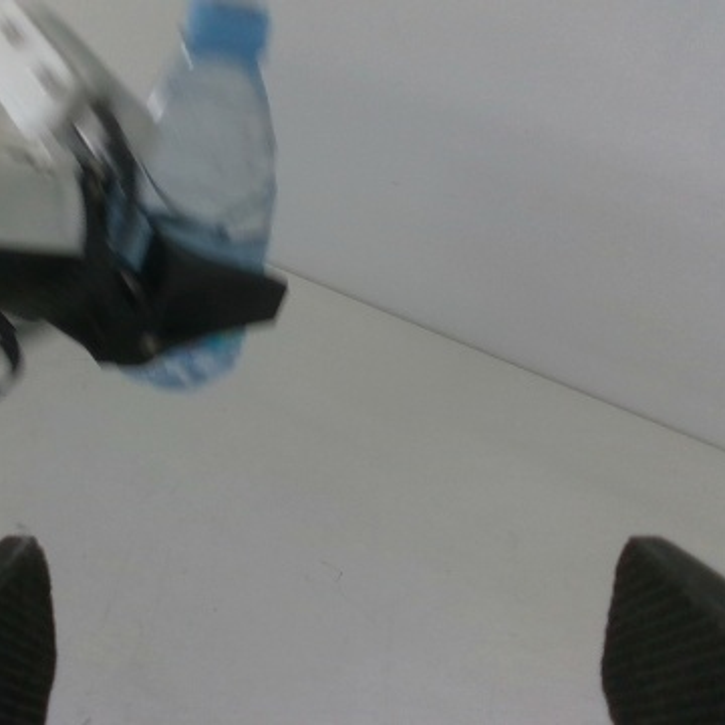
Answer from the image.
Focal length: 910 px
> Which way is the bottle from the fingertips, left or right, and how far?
Left: 4.0 centimeters.
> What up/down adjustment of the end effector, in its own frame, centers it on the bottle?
Up: 0.7 centimeters.
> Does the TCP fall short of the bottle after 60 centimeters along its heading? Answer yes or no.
No.
